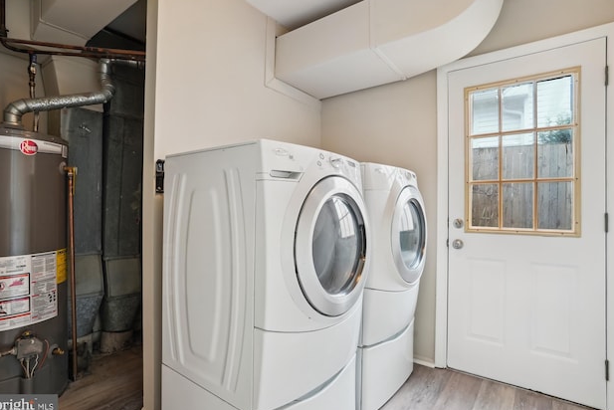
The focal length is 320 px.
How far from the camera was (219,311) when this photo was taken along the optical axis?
1313 mm

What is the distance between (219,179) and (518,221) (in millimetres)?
1886

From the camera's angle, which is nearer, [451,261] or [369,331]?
[369,331]

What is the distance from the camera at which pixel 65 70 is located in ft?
7.45

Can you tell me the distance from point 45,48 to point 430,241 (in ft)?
9.84

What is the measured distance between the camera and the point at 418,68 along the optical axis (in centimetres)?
218

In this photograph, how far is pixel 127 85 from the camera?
2497 mm

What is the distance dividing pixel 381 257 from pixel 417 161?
970 millimetres

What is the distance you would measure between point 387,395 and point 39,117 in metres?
2.98

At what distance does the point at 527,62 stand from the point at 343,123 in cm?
134

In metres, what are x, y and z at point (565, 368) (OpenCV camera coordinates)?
(1.53, 0.97, 1.88)

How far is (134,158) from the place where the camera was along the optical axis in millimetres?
2568

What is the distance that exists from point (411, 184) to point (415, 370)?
1316 millimetres

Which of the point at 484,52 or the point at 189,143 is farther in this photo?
the point at 484,52

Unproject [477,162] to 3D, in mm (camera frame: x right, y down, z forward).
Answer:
(1170, -290, 2182)

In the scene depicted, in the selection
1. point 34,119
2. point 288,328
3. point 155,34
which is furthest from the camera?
point 34,119

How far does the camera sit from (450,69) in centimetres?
226

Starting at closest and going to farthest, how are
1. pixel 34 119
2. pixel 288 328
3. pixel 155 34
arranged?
pixel 288 328 < pixel 155 34 < pixel 34 119

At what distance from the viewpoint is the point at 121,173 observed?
98.9 inches

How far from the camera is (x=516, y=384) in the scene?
2.01 meters

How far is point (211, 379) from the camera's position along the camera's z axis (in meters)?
1.35

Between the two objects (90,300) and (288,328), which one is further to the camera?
(90,300)

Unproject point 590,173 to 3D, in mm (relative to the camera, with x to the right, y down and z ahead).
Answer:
(1624, -179, 1816)
